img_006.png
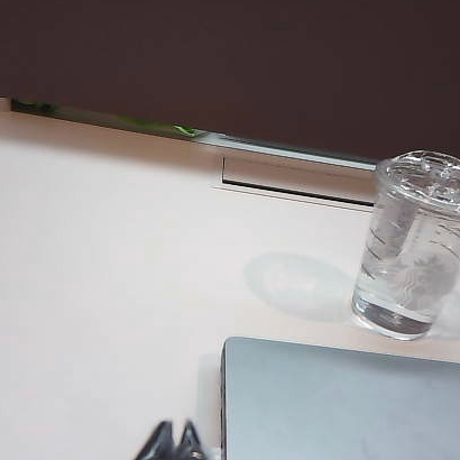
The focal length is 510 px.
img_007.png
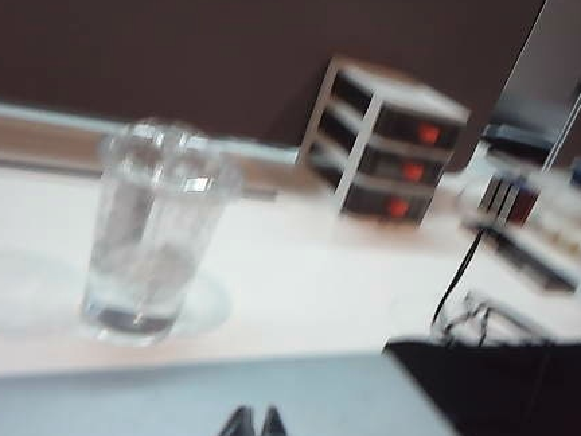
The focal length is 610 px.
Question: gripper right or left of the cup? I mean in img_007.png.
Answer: right

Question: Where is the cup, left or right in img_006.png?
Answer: right

